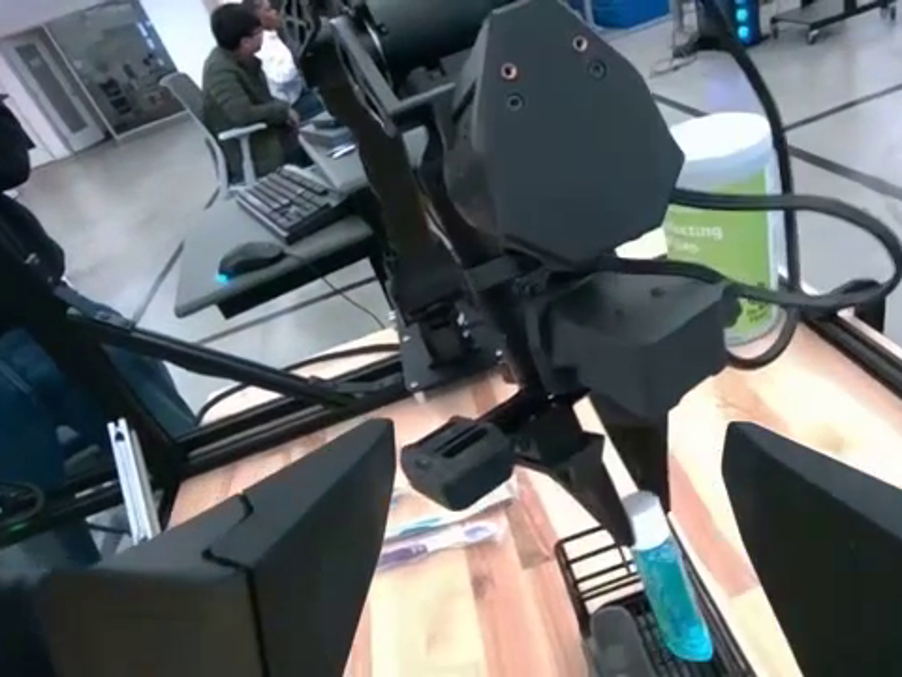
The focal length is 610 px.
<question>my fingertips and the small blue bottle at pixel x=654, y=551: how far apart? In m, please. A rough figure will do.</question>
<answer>About 0.22 meters.</answer>
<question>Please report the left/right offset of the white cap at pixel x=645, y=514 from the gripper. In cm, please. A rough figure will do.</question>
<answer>6 centimeters to the right.</answer>
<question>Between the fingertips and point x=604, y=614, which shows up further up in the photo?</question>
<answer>The fingertips.</answer>
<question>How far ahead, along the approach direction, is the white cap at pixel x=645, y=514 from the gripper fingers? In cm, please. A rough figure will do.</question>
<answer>About 15 centimeters.</answer>
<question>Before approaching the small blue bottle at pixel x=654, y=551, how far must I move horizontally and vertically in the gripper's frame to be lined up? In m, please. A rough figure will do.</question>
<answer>0.06 meters to the right and 0.15 meters down.</answer>
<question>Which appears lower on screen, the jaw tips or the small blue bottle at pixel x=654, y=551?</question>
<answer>The small blue bottle at pixel x=654, y=551.</answer>
